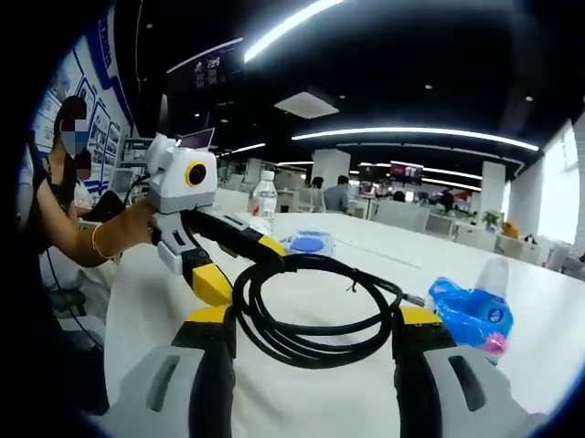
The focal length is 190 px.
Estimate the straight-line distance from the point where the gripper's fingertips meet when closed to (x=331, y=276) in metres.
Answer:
0.233

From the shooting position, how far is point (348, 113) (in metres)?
3.879

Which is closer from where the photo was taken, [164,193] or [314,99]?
[164,193]

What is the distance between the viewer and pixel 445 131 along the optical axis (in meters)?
3.259

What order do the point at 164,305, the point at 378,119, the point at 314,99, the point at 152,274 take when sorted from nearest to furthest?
1. the point at 164,305
2. the point at 152,274
3. the point at 314,99
4. the point at 378,119

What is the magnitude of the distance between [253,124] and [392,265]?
5612 mm

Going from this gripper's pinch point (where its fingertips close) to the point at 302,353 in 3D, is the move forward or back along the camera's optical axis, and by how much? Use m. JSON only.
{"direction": "back", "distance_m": 0.026}

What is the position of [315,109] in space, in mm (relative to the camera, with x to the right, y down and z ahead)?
(83, -2254, 3381)

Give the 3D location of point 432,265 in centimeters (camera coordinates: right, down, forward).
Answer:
(33.3, 11.9, 45.1)

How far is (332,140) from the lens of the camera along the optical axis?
5234 millimetres

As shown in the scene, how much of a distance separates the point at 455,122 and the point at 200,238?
468.8 centimetres

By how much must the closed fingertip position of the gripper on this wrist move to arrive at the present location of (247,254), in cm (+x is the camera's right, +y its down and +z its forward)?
(-8.5, -1.9, 8.4)

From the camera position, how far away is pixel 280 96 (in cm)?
320.0

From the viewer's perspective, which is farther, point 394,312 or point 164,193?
point 164,193

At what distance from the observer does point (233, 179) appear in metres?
2.823

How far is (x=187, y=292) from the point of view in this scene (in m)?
0.220

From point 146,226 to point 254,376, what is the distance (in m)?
0.202

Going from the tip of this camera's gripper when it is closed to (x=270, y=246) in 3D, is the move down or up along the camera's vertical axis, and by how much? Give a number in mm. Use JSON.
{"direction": "up", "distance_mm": 29}

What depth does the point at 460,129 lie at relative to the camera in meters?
3.038

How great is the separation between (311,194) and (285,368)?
3669 millimetres

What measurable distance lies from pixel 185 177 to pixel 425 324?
0.217 m

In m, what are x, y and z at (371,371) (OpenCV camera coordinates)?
(0.057, 0.142, 0.138)

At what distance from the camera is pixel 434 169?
15.310ft

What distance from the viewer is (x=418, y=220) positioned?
156.2 centimetres

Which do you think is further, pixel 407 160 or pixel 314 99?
pixel 407 160

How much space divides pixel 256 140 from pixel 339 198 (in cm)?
351.3

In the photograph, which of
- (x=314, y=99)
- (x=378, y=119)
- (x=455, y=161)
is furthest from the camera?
(x=455, y=161)
